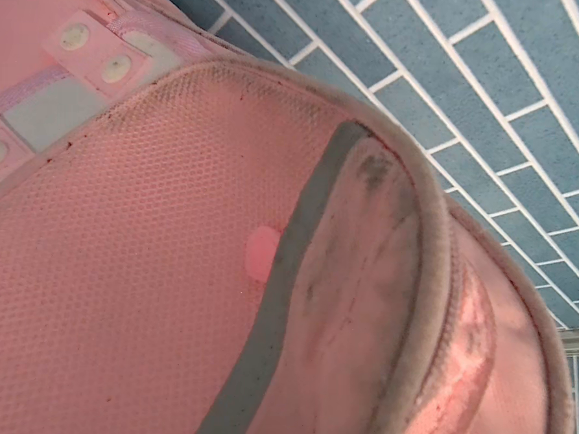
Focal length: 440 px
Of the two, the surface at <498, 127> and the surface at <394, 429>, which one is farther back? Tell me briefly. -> The surface at <498, 127> sits farther back.
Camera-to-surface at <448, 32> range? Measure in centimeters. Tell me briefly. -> I'd estimate 33.1 centimetres.
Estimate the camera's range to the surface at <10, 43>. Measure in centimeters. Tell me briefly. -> Looks like 22.9 centimetres.
